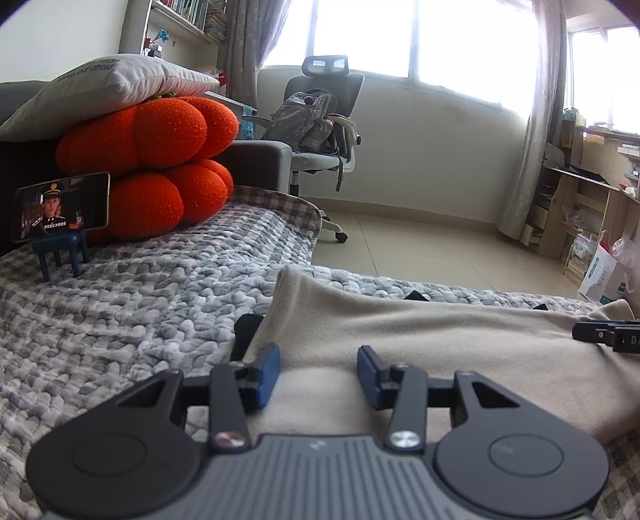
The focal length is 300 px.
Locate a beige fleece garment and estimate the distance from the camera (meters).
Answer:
[440,332], 0.181 meters

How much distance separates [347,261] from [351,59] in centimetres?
156.1

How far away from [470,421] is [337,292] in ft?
0.457

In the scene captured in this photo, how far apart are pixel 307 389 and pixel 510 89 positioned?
108.36 inches

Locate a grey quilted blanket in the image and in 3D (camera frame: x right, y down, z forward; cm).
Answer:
(119,312), at (-18.6, 2.9, 23.7)

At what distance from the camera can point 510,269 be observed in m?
1.555

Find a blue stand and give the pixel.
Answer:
(59,243)

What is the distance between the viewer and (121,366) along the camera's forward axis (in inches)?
7.07

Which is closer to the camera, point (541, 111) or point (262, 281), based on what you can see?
point (262, 281)

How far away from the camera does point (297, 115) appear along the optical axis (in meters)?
1.323

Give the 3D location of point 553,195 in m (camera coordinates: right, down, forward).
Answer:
(1.799, -0.657, 1.672)

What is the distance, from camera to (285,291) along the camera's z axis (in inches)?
7.12

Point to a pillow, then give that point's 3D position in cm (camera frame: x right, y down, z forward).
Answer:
[111,84], at (-27.8, -26.7, 26.4)

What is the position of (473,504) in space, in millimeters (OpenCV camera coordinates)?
(29, 41, 38)

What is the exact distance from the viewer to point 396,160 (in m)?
2.008

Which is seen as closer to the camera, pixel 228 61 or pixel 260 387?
pixel 260 387

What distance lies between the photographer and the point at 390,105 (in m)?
1.837

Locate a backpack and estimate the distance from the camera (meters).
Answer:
(320,128), 1.355 meters

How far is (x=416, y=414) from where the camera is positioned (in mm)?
71

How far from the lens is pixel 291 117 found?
4.350 feet

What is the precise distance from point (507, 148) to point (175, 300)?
8.412ft

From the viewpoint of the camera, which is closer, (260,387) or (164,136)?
(260,387)
